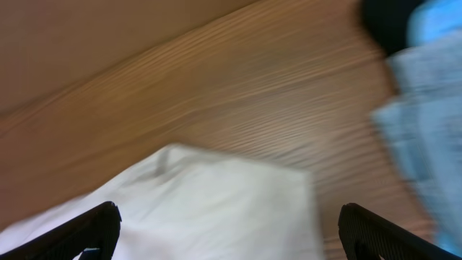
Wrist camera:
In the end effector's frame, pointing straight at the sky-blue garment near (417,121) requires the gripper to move down.
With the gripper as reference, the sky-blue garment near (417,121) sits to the right.
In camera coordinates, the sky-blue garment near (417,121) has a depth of 25.1 centimeters.
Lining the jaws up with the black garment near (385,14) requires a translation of 19.8 centimeters right and 8.2 centimeters up.
